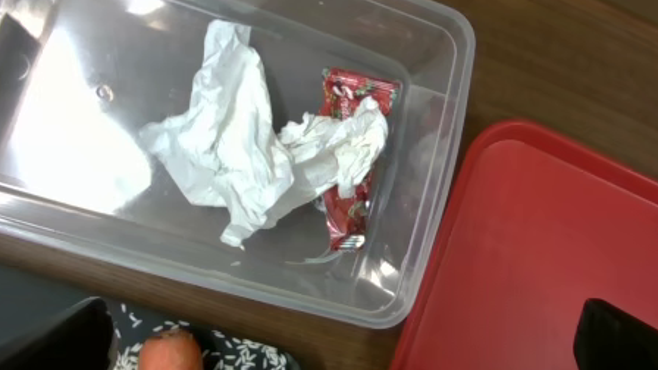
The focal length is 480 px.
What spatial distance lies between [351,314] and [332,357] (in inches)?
3.83

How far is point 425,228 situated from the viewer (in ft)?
0.872

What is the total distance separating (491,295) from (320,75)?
0.212 meters

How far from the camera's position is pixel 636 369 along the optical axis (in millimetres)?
76

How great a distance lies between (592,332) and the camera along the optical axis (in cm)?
8.9

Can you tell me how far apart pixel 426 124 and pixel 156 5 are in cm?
21.4

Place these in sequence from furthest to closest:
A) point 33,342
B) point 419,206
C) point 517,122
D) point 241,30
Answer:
point 517,122 → point 241,30 → point 419,206 → point 33,342

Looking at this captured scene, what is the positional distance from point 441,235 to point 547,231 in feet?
0.302

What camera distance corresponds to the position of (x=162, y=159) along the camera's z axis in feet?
1.046

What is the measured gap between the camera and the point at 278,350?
0.337 m

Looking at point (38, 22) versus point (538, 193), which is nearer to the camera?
point (38, 22)

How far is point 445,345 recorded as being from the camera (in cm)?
35.5

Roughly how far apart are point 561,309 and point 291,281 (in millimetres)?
214

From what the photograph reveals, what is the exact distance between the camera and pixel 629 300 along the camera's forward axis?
38.2cm

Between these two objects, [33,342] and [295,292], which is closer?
[33,342]

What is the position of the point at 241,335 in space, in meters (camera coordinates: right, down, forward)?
(-0.060, 0.103, 0.337)

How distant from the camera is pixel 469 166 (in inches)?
14.42

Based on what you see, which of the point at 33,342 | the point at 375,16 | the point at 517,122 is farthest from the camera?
the point at 517,122

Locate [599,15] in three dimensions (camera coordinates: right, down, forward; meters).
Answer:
(0.243, -0.152, 0.406)

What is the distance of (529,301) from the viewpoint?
0.368m

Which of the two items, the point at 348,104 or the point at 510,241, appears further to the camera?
the point at 510,241

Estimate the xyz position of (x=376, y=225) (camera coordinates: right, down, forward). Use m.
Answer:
(0.035, 0.029, 0.349)

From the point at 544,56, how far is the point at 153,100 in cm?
31.7
